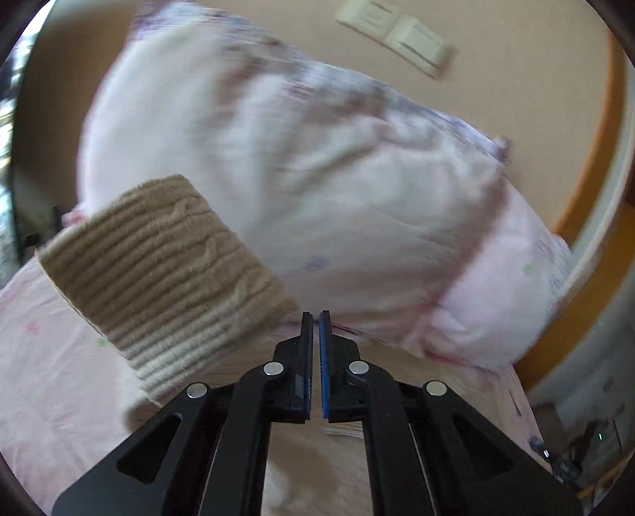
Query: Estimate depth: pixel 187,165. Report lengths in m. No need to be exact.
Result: 0.21 m
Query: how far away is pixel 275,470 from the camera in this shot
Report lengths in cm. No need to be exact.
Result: 14 cm
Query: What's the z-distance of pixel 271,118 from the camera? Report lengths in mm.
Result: 202 mm
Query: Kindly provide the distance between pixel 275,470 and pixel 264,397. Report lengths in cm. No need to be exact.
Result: 15 cm
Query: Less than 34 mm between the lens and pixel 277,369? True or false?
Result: False
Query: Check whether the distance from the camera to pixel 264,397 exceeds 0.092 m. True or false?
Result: False
